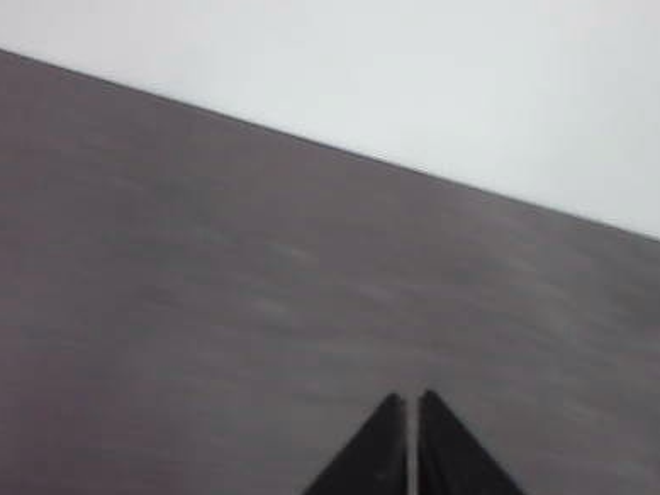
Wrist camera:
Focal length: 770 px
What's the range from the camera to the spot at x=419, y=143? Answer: Looking through the camera, the spot at x=419, y=143 is about 79.8cm away.
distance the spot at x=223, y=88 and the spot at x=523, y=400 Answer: The direct distance between the spot at x=223, y=88 and the spot at x=523, y=400 works out to 39.8cm.
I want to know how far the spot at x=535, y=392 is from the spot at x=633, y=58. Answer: The 3D distance between the spot at x=535, y=392 and the spot at x=633, y=58 comes to 38.8cm.
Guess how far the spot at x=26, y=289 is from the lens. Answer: The distance from the camera to the spot at x=26, y=289 is 50.2cm.
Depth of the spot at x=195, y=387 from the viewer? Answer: The depth of the spot at x=195, y=387 is 48.5cm.
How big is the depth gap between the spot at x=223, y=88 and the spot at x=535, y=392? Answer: The camera's distance to the spot at x=223, y=88 is greater than its distance to the spot at x=535, y=392 by 14.5cm.
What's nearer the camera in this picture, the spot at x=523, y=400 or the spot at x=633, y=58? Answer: In this photo, of the spot at x=523, y=400 and the spot at x=633, y=58, the one closer to the camera is the spot at x=523, y=400.
